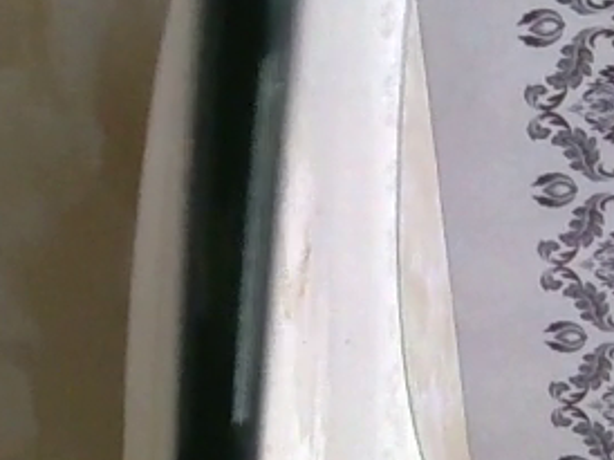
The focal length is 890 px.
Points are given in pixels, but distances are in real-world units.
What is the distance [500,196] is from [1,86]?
0.839 ft

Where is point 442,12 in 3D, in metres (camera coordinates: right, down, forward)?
(0.048, -0.079, 0.329)

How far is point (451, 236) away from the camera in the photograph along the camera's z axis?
0.357 m

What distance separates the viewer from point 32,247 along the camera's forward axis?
0.122 m

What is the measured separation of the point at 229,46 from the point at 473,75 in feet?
0.957

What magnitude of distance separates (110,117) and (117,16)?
1.7 centimetres

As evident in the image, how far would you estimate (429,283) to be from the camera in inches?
13.03

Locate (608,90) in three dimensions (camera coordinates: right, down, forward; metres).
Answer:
(0.104, -0.048, 0.322)

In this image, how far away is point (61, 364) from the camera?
0.417 feet

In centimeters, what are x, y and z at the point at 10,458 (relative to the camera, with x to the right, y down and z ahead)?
(-4.0, 3.1, 11.6)

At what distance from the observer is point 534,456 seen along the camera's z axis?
1.240ft

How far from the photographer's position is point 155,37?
156 mm

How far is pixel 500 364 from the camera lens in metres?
0.369

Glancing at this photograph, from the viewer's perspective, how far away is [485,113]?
0.337 meters

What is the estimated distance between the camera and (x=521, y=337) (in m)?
0.363

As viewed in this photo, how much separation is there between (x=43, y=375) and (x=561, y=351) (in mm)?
273
